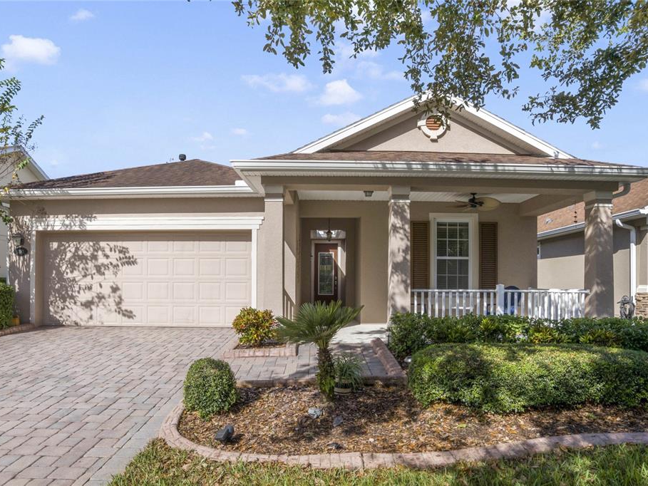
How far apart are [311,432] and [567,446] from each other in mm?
2222

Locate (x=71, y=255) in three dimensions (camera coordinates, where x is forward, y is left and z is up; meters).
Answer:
(10.25, 6.45, -0.32)

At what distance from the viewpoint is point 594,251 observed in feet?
25.8

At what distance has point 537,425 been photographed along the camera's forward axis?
3993 millimetres

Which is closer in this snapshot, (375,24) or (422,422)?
(422,422)

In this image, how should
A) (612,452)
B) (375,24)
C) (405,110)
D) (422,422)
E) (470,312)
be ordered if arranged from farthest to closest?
(405,110), (470,312), (375,24), (422,422), (612,452)

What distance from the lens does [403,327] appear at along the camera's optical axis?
6420 millimetres

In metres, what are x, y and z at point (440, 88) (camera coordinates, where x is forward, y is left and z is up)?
(6.13, -1.77, 2.35)

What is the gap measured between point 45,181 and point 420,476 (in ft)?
38.8

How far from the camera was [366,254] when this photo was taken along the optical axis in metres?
10.2

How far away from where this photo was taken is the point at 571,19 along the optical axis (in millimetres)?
5597

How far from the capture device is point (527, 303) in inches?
335

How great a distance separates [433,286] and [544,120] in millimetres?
4811

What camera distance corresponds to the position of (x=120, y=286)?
10.1 metres

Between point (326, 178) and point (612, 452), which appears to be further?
point (326, 178)

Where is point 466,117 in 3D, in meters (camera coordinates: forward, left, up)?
(9.26, -3.25, 2.86)

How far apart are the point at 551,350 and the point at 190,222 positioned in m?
8.08

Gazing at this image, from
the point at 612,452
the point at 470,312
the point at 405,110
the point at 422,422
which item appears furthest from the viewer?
the point at 405,110

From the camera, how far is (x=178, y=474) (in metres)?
3.15

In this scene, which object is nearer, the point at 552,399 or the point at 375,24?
the point at 552,399

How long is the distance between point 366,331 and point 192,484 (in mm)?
6512

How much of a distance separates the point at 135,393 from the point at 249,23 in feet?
16.0

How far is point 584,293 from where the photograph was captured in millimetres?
8069
